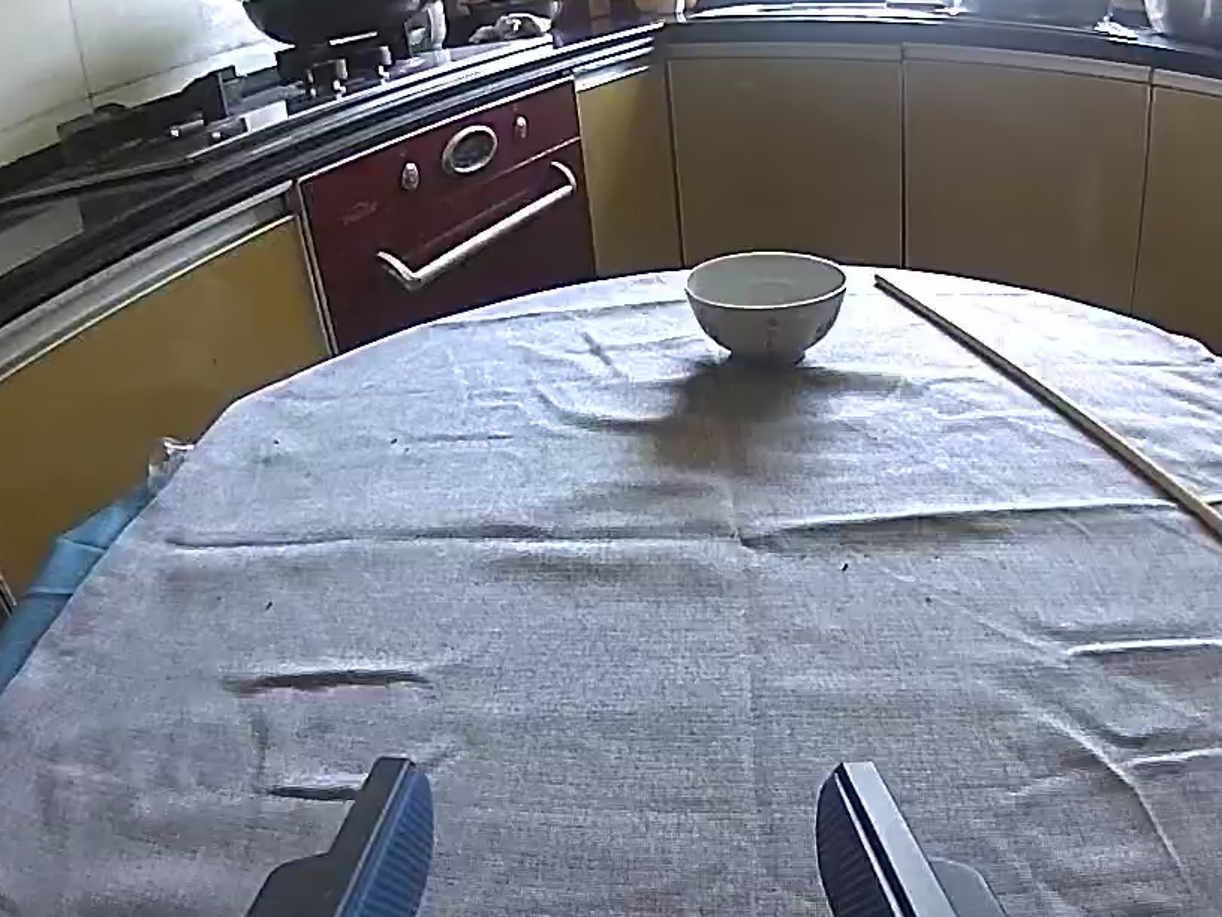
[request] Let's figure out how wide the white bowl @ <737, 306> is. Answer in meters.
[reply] 0.098 meters
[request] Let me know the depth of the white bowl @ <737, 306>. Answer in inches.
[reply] 23.4 inches
